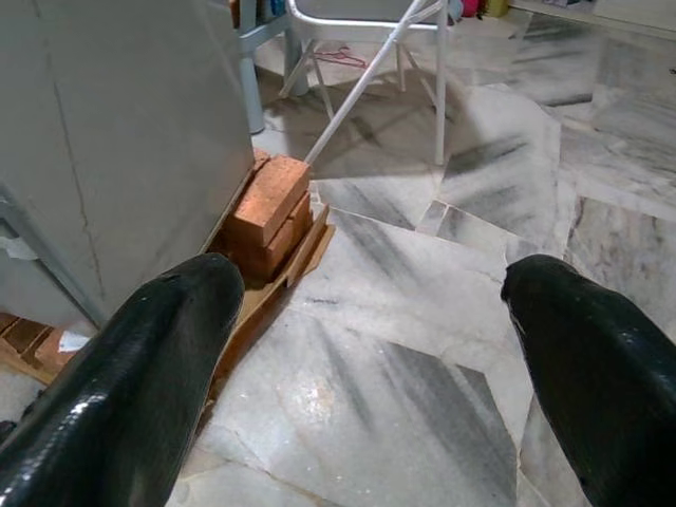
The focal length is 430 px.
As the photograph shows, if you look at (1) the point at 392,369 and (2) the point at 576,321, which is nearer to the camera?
(2) the point at 576,321

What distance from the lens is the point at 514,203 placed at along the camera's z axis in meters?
1.129

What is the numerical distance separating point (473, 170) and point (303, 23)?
1.979 ft

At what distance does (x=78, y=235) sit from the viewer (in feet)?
1.471

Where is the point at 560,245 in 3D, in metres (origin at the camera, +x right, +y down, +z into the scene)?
(0.548, -0.010, 1.047)

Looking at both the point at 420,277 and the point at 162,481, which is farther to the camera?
the point at 420,277

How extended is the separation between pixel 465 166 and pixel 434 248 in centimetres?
32.6

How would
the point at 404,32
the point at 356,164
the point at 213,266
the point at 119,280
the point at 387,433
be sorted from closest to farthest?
the point at 213,266 → the point at 119,280 → the point at 387,433 → the point at 404,32 → the point at 356,164

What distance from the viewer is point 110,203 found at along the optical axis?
1.580 ft

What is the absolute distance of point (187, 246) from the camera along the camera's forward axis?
67.0 centimetres

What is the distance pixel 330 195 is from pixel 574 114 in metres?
0.899

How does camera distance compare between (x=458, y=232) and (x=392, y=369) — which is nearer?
(x=392, y=369)

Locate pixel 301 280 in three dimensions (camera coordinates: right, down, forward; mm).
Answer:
(-80, 69, 953)

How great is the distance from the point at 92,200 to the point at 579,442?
0.494 m

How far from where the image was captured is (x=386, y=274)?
972 mm

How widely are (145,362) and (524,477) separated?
85.1cm

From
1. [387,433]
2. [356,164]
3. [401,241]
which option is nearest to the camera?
[387,433]

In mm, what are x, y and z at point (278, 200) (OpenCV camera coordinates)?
(-116, -97, 839)

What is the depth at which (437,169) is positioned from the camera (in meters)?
1.197

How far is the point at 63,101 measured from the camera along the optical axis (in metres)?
0.392

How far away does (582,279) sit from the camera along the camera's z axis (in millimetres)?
82

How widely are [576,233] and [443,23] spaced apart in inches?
23.74

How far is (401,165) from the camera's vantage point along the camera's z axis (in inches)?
47.26
